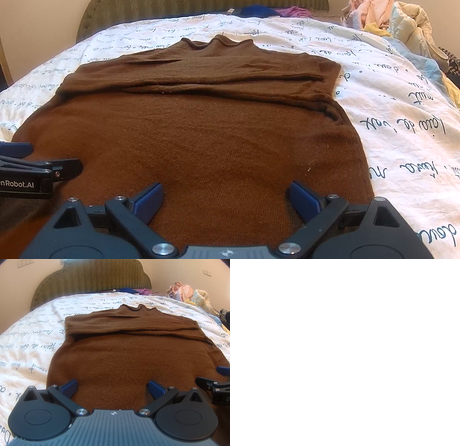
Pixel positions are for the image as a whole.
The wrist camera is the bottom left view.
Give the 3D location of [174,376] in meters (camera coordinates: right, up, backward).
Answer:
(0.095, -0.031, -0.143)

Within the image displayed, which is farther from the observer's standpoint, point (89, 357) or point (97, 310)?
point (97, 310)

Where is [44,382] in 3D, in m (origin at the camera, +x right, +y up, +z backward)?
(-0.103, -0.039, -0.134)

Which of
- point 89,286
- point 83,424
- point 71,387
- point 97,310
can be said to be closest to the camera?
point 83,424

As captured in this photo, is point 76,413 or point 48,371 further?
point 48,371

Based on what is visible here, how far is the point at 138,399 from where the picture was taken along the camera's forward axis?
118 millimetres

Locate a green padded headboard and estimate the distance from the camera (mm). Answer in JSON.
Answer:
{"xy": [92, 277], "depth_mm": 956}

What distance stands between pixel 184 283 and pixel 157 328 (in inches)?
76.66

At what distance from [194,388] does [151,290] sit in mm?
2431

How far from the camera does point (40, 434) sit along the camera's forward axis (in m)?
0.033

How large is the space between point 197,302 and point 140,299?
560 millimetres

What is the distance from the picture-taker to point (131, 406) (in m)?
0.111

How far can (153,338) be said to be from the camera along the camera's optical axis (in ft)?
0.736

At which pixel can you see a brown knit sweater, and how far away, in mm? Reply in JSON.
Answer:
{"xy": [129, 351], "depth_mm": 187}

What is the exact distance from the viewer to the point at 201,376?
138 millimetres

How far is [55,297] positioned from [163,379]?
1085 millimetres

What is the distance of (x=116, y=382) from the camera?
0.137 metres

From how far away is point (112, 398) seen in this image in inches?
4.67

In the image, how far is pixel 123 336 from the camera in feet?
0.732
